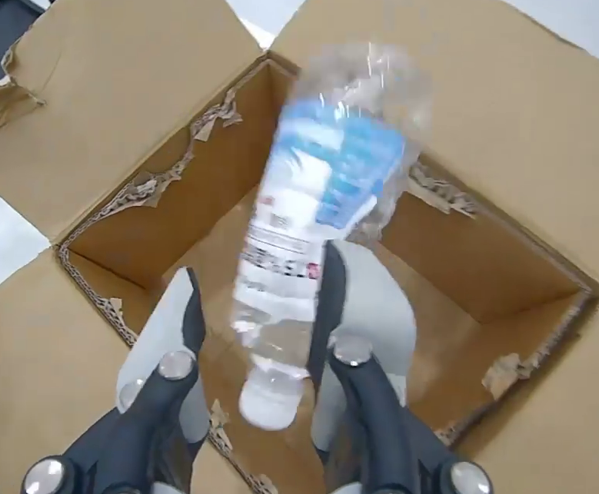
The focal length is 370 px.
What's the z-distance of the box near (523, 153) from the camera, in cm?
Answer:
25.2 centimeters
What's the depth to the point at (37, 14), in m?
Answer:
0.819 meters
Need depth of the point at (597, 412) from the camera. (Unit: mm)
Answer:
206 millimeters
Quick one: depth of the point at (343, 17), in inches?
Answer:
11.4 inches
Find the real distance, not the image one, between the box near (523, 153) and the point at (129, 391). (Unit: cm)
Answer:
27.1 centimeters
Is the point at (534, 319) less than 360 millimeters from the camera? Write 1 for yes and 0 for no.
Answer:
1
